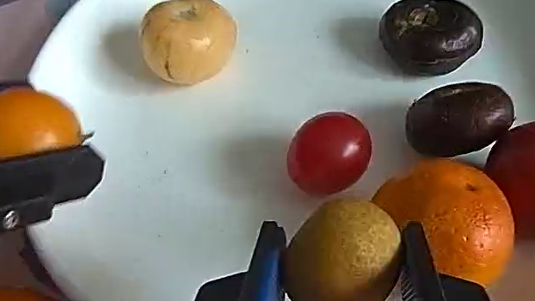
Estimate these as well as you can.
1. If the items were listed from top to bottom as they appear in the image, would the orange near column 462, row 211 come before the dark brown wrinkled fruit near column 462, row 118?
No.
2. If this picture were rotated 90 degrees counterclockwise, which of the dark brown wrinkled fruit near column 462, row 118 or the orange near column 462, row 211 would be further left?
The dark brown wrinkled fruit.
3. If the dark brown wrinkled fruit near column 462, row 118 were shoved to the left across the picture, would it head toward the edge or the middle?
The middle.
